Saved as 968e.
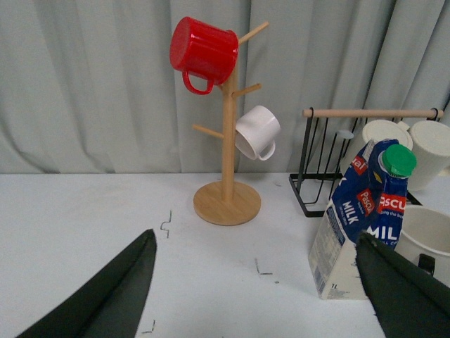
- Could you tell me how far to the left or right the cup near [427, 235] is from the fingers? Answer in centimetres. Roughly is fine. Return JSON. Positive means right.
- {"right_cm": 29}
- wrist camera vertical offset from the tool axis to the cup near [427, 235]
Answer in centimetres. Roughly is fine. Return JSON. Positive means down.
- {"down_cm": 21}
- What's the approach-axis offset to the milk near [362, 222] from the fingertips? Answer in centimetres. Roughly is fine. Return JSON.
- {"value_cm": 16}
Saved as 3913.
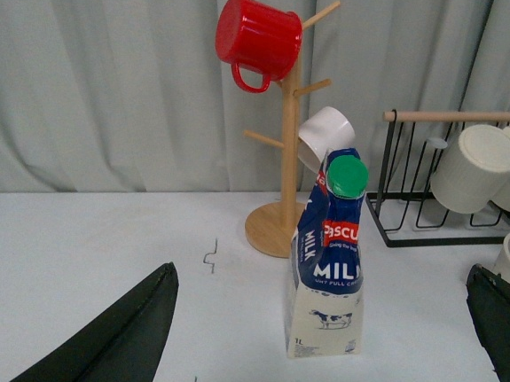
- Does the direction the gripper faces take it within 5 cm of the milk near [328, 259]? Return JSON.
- {"value": false}
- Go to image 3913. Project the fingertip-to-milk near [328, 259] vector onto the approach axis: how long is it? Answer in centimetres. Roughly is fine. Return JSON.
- {"value_cm": 13}
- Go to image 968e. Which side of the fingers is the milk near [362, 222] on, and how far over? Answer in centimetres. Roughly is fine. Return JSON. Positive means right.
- {"right_cm": 14}
